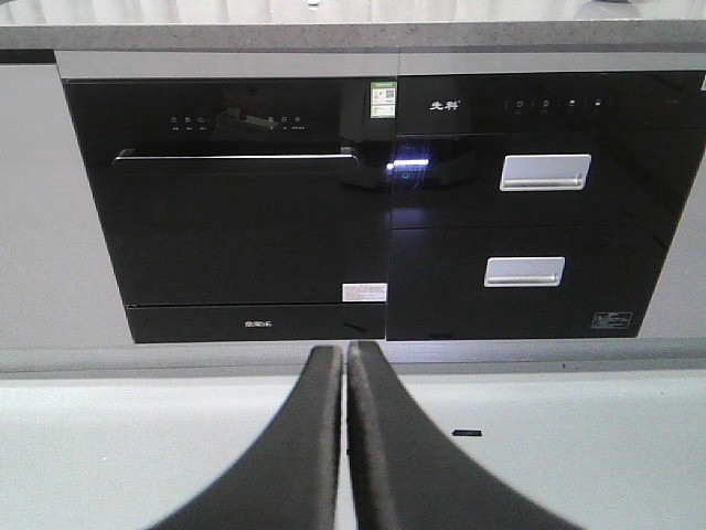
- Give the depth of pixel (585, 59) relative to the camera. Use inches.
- approximately 36.4 in
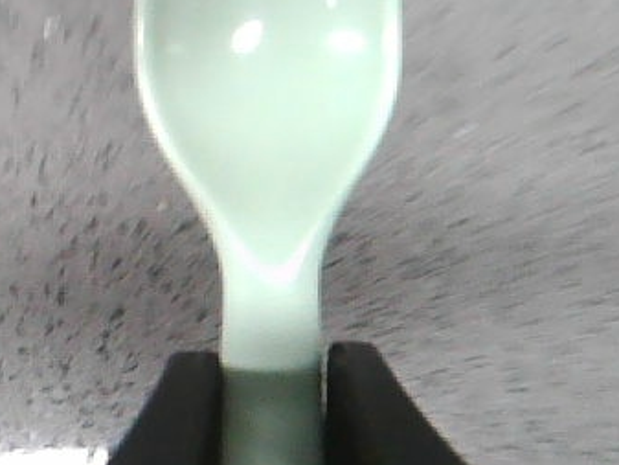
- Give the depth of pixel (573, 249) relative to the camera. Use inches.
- approximately 10.3 in
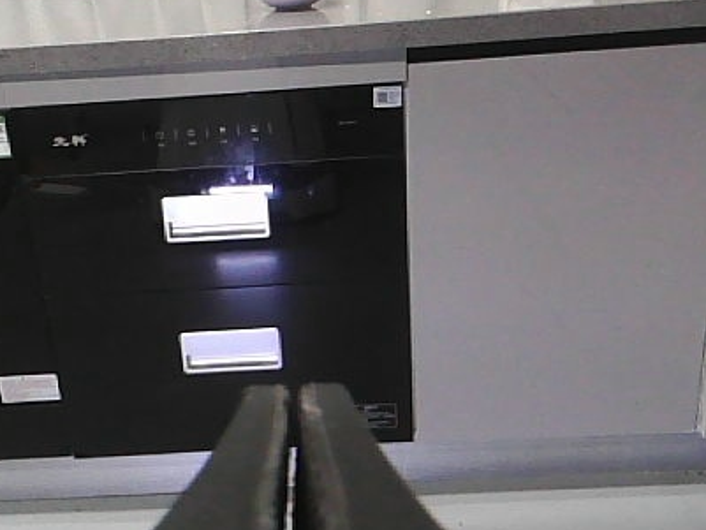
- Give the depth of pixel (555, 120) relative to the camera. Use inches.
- approximately 49.6 in
